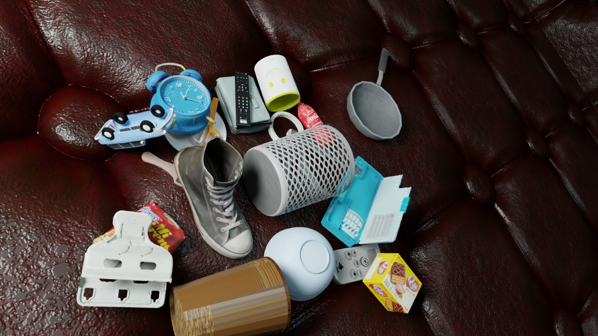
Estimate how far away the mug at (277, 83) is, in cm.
100.2
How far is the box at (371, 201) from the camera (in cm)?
99.8
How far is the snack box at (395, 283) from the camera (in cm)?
93.9
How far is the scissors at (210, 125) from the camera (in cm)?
88.9
